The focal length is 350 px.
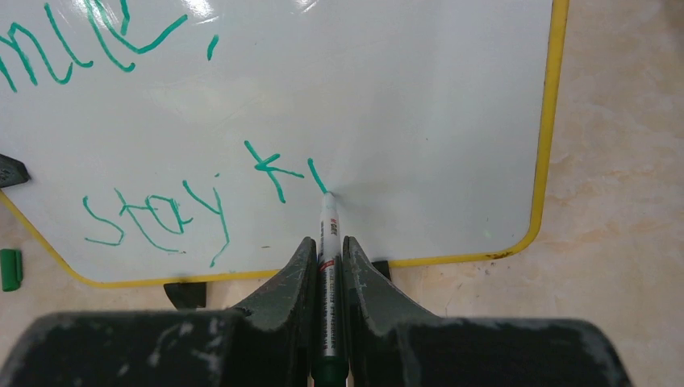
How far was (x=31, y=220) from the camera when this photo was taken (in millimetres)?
247

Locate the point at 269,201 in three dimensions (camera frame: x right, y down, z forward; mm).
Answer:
(-47, 4, 224)

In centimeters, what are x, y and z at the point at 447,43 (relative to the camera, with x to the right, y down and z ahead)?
(5.1, -7.4, 16.8)

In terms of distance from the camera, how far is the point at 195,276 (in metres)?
0.27

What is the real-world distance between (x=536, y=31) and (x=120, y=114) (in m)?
0.22

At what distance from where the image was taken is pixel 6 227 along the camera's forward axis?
353 millimetres

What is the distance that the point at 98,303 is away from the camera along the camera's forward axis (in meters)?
0.31

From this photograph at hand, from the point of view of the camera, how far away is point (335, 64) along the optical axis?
175 millimetres

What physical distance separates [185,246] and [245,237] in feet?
0.15

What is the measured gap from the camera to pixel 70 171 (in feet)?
0.72

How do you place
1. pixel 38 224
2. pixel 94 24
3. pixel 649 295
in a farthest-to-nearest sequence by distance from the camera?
pixel 38 224, pixel 649 295, pixel 94 24

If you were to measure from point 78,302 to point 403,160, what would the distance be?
31.6 cm

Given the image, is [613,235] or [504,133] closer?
[504,133]

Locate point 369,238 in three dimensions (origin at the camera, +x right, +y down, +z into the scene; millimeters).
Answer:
(18, 29, 236)

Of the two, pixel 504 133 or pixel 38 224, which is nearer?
pixel 504 133

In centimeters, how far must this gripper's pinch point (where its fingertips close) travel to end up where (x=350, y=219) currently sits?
8.0

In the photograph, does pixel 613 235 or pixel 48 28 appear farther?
pixel 613 235

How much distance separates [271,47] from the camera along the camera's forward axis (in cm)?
17.2

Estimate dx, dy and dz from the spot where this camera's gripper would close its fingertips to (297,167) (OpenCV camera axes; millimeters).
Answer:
(-23, -37, 60)

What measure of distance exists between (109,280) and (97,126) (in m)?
0.14

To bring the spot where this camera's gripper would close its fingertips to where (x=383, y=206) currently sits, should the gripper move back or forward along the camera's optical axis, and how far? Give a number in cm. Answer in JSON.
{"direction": "forward", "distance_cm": 7.4}

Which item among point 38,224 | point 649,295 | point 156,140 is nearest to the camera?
point 156,140

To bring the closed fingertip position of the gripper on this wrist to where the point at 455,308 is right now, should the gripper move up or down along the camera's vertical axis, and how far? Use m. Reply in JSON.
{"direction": "down", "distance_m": 0.060}

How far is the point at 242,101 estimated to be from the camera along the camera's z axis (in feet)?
0.62

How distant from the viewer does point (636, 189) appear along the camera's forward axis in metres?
0.24

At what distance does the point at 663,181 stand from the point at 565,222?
73 mm

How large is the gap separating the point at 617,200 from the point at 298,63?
23.9cm
